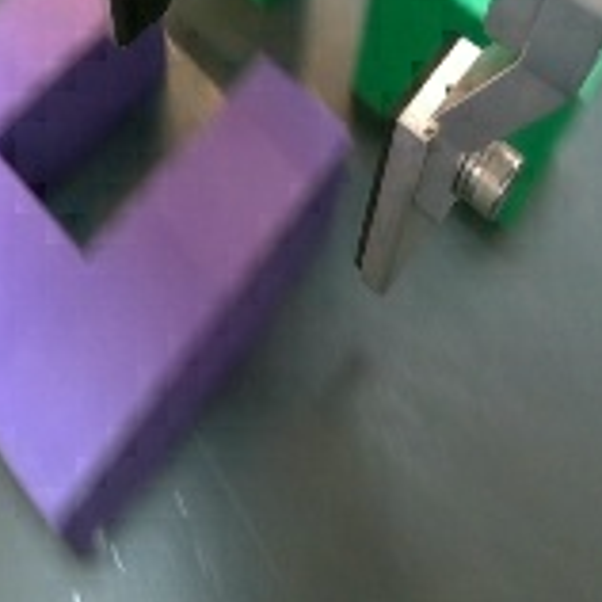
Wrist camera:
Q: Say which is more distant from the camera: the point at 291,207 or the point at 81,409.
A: point at 291,207
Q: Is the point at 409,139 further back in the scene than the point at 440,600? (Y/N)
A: N
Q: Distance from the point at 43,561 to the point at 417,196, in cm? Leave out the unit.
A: 10.6
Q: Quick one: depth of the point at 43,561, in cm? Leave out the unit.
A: 13.8
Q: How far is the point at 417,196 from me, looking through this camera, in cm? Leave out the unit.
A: 12.4
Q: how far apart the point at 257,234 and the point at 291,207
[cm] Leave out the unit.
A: 1.0
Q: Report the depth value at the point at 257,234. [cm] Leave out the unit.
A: 14.0
